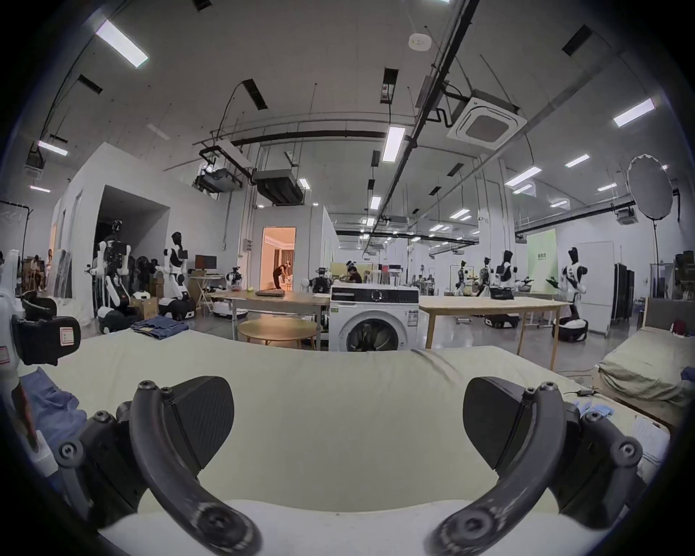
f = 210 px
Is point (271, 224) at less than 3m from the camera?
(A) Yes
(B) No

(B)

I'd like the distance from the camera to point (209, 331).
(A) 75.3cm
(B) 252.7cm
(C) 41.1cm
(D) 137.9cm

(B)

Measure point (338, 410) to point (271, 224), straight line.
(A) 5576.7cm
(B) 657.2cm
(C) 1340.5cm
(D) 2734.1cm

(B)

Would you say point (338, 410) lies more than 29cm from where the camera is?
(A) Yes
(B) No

(A)

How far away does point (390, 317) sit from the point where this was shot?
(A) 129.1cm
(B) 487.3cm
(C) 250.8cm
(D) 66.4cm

(A)

